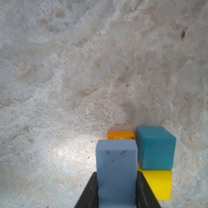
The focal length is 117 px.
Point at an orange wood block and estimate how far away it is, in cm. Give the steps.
Pixel: (121, 134)
Edges: (106, 135), (134, 135)
Span in the image = 134 - 106 = 28 px
True span ≈ 2.8 cm
Distance = focal length * true span / span in the image = 117 * 2.8 / 28 = 11.7 cm
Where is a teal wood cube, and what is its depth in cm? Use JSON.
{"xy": [154, 147], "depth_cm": 10.3}
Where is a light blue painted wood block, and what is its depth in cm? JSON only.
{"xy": [117, 156], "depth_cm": 8.1}
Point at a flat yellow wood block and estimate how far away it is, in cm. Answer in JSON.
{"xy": [158, 185], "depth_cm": 11.0}
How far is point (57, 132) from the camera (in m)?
0.129
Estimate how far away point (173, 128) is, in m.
0.132
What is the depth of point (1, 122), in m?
0.125
